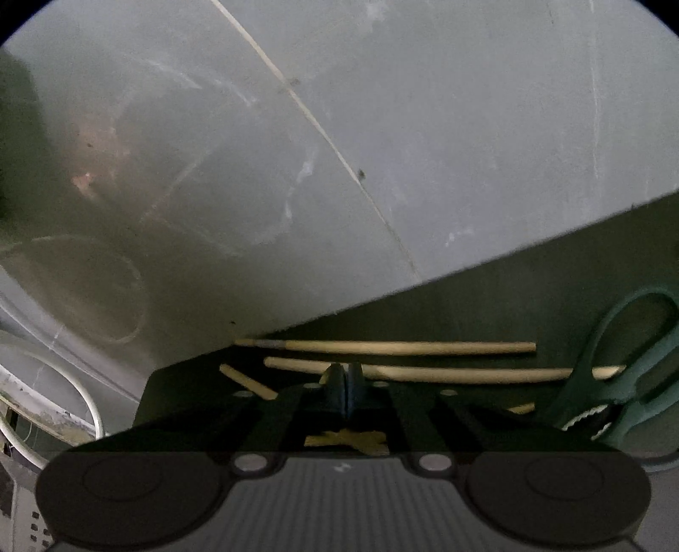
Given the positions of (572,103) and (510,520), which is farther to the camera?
(572,103)

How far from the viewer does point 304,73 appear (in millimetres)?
112

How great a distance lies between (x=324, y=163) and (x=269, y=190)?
34 millimetres

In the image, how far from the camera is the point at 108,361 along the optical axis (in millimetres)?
368

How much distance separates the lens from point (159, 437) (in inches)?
2.36

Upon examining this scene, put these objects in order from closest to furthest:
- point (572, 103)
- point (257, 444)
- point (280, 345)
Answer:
point (257, 444)
point (572, 103)
point (280, 345)

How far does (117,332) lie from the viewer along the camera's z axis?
293mm

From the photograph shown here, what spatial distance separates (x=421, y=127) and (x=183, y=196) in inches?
5.36

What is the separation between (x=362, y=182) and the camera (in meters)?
0.154

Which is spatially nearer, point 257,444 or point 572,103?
point 257,444

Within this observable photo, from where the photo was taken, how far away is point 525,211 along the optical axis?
0.154m

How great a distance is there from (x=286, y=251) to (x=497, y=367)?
0.136 metres

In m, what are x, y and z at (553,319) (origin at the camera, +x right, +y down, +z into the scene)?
(0.097, 0.012, 0.122)

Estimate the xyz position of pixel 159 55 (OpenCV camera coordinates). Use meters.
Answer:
(-0.088, -0.114, 0.099)

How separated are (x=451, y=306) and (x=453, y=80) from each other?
11.5 centimetres

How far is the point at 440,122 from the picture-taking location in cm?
12.5

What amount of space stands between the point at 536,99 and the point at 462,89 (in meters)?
0.038

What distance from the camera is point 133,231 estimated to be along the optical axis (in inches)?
7.22

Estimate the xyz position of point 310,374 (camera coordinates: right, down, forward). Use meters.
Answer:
(-0.021, 0.050, 0.194)

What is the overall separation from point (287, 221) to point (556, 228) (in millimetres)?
158

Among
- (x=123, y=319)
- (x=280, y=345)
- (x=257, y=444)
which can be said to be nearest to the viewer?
(x=257, y=444)

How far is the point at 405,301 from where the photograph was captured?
0.609 feet

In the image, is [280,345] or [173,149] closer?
[173,149]
